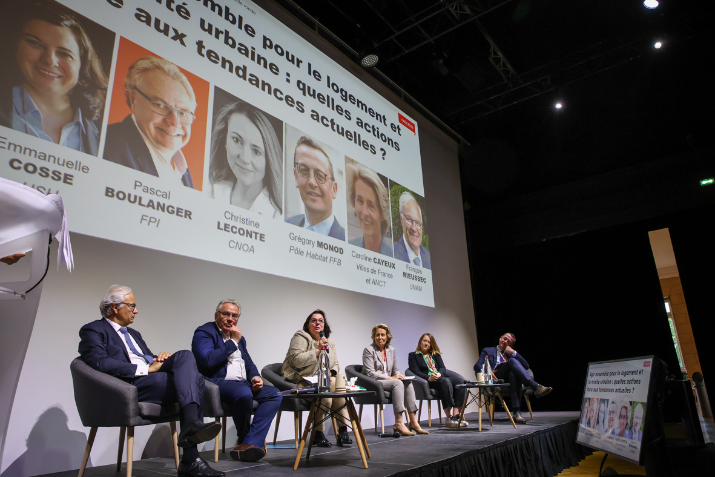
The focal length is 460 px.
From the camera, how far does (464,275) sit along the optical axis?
649cm

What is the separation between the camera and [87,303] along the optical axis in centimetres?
261

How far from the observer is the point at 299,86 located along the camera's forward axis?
14.0 ft

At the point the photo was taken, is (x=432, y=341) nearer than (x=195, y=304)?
No

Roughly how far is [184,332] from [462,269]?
4.36m

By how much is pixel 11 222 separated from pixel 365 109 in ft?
13.3

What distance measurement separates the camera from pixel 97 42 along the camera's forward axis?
9.36 feet

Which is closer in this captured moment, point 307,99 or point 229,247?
point 229,247

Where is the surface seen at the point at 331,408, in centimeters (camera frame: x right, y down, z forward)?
(-17, 112, 299)

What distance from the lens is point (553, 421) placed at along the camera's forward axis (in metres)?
4.18

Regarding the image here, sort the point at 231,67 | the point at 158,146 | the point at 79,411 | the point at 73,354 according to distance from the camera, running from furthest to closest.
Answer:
the point at 231,67 → the point at 158,146 → the point at 73,354 → the point at 79,411

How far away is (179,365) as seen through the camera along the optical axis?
2.11m

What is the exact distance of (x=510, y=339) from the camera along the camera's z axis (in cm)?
468

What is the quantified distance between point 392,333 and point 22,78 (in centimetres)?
367

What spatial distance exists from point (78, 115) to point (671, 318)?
757cm

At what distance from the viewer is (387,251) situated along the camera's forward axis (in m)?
4.73

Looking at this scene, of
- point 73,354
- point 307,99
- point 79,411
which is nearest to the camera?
point 79,411

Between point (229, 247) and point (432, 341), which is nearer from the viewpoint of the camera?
point (229, 247)

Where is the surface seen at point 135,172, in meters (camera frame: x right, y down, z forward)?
(-1.38, -0.41, 2.83)

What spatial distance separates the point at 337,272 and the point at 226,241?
1165 mm

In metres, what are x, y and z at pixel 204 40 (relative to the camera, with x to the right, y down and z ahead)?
(-1.17, -1.52, 3.51)

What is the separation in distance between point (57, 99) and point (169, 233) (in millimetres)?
972

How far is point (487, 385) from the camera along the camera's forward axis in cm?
356
